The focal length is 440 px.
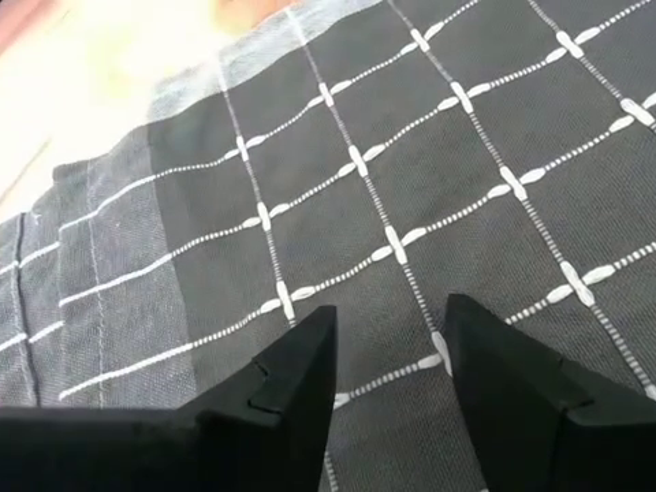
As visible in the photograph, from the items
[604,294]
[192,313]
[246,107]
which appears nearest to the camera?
[604,294]

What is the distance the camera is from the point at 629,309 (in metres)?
0.094

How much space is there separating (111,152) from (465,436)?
0.181 metres

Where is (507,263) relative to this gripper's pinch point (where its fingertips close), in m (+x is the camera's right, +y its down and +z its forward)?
(0.029, -0.016, 0.001)

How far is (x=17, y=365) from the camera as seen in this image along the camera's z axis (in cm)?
16.2

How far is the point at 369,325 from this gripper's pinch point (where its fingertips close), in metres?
0.010

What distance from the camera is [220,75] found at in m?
0.188

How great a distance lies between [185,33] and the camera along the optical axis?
0.702 ft

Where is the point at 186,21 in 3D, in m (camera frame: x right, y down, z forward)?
(-0.068, -0.109, 0.218)

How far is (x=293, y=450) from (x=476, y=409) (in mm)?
42

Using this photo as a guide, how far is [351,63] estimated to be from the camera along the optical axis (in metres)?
0.159

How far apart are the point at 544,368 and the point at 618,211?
0.058 metres

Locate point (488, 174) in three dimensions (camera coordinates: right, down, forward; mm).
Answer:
(45, -20, 120)

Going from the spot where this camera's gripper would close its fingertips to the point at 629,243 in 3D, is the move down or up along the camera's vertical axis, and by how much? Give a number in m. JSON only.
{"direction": "up", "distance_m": 0.021}

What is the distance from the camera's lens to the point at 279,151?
0.513 ft

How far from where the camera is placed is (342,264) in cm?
12.8

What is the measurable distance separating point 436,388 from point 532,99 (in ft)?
0.280

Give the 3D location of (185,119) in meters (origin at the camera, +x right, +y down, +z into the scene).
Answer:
(-0.058, -0.052, 0.185)

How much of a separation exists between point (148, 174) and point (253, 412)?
14.5 cm

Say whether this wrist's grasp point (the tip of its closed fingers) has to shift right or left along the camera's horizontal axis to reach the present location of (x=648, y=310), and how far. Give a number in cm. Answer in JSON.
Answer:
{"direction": "right", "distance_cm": 5.4}

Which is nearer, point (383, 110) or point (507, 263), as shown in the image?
point (507, 263)

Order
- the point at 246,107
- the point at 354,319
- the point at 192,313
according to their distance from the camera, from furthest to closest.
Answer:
the point at 246,107 > the point at 192,313 > the point at 354,319

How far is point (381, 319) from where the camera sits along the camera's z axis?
117mm

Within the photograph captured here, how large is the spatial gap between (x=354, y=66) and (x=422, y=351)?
0.104 meters

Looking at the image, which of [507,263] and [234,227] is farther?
[234,227]

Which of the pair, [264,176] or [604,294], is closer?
[604,294]

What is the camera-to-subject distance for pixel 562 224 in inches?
4.23
